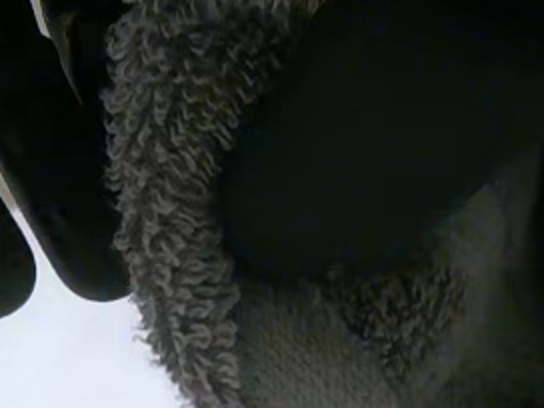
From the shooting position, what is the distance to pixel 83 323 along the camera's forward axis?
45.8 centimetres

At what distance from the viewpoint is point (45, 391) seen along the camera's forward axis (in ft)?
1.353

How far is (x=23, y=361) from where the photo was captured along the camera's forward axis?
459mm

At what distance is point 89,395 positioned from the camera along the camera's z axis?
0.383 meters

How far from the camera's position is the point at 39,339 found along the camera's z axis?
1.557 ft
